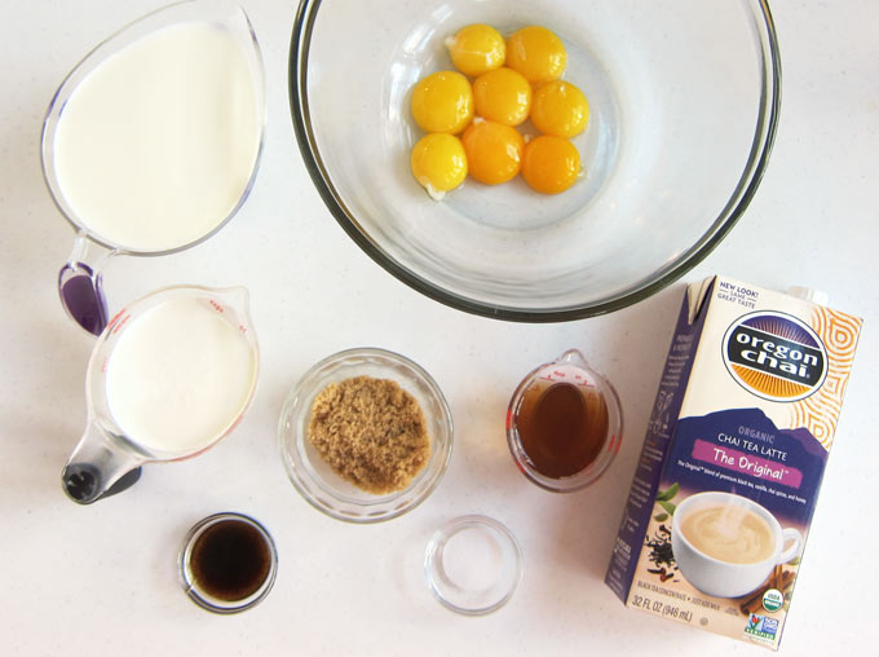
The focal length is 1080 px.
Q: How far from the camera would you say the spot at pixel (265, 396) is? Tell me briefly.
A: Close to 639mm.
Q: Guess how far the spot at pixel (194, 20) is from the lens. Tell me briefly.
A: Approximately 610mm.
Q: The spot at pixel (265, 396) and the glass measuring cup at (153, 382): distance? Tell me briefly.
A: My estimate is 66mm.
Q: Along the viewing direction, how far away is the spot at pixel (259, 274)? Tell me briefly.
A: It's 638mm away.
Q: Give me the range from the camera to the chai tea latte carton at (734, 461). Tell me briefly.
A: Close to 594mm.
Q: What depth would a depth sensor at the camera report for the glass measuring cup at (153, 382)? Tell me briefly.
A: About 615mm from the camera.
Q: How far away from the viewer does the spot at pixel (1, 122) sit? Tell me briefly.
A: About 635mm from the camera.
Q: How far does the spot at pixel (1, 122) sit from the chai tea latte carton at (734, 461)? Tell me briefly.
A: My estimate is 465mm.
